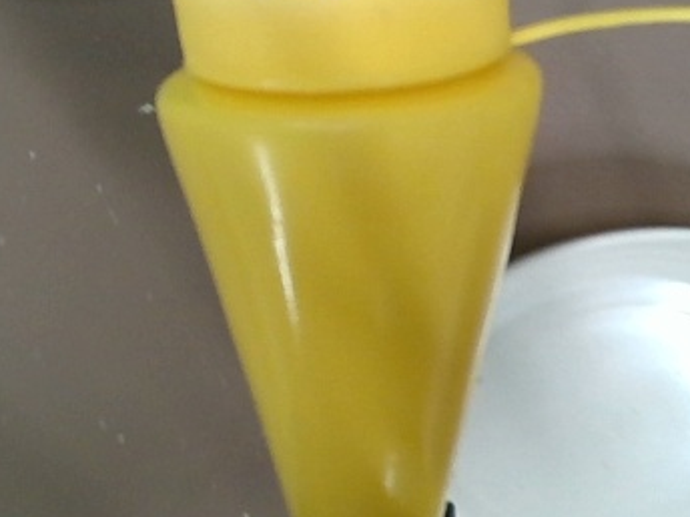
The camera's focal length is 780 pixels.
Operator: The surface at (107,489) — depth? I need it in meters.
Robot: 0.318 m
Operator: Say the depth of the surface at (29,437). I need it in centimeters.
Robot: 30.7 cm
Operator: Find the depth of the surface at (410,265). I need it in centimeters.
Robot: 10.1 cm
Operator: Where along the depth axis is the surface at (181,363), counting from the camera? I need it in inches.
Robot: 11.4 in
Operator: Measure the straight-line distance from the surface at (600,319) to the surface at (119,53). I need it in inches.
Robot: 7.0 in
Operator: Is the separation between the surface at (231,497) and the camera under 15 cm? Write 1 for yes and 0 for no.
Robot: 0
